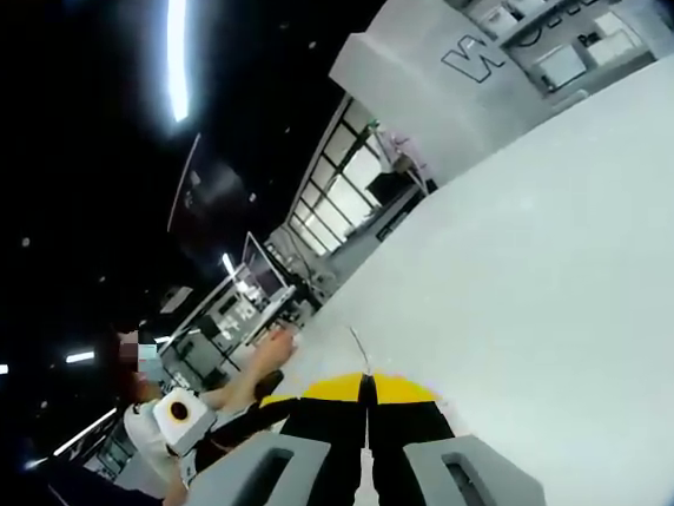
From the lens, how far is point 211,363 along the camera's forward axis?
4606mm

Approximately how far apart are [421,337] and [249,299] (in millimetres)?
5391

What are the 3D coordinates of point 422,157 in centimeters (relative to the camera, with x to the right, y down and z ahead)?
(94.3, -108.5, 255.1)

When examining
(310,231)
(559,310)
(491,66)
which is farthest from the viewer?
(310,231)

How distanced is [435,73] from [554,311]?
8.750ft

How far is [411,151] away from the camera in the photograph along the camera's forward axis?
2.553 m

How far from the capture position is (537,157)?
16.25 inches

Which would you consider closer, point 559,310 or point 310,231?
point 559,310

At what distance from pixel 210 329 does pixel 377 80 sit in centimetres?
386.2

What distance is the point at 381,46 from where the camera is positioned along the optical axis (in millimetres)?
1961

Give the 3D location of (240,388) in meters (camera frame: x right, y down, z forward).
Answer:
(-0.264, 0.356, 0.560)

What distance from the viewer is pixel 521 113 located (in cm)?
161.3

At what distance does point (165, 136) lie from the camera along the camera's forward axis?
1903 mm

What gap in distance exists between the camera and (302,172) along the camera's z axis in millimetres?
4653

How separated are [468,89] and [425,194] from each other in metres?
1.313

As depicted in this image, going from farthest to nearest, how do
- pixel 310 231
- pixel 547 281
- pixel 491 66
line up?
pixel 310 231, pixel 491 66, pixel 547 281

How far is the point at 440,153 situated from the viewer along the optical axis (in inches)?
93.88

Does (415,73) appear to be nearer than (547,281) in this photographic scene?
No

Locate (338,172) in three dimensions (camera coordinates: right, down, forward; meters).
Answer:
(0.017, -1.447, 4.355)

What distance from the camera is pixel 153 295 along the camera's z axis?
370.7 cm

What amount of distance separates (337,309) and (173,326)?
589.1 centimetres

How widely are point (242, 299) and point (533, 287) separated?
5.581m
